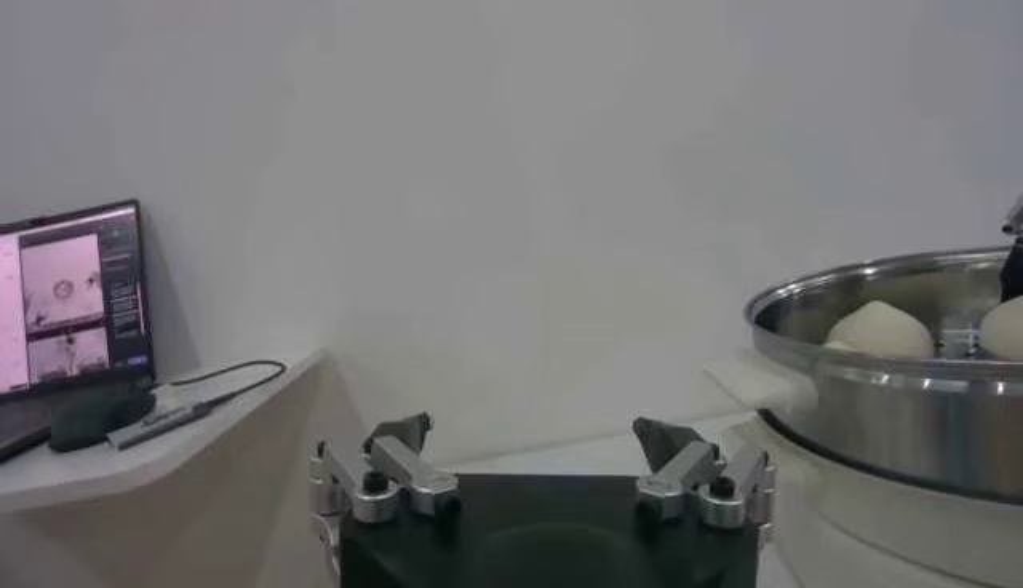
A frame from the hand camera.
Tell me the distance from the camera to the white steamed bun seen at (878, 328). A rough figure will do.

Estimated at 43 cm.

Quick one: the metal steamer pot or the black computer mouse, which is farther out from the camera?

The black computer mouse is deeper.

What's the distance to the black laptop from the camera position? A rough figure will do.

About 72 cm.

